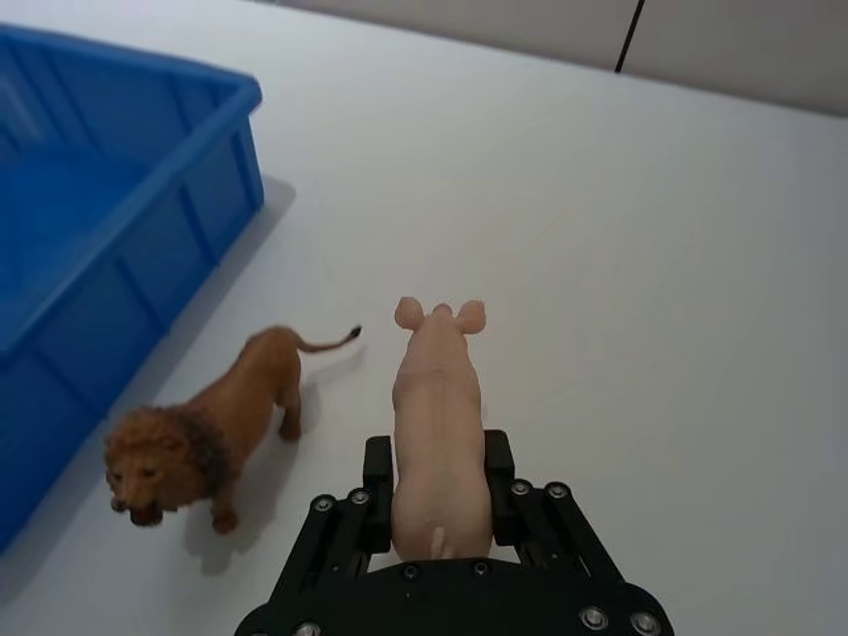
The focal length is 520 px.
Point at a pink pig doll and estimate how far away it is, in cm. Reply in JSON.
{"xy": [436, 398], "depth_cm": 16.2}
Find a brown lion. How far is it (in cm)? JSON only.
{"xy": [199, 431], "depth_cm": 15.7}
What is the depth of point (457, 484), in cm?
14.6
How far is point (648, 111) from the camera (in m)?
0.388
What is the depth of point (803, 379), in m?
0.252
